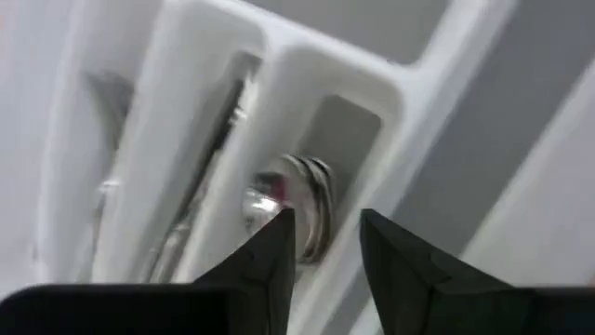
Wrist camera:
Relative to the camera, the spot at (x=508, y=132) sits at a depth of 4.9 inches.
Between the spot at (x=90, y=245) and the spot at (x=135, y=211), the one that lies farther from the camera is the spot at (x=90, y=245).
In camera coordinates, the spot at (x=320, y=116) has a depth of 6.0 inches.
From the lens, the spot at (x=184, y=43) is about 5.7 inches away.
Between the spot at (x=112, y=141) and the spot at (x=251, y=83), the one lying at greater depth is the spot at (x=112, y=141).
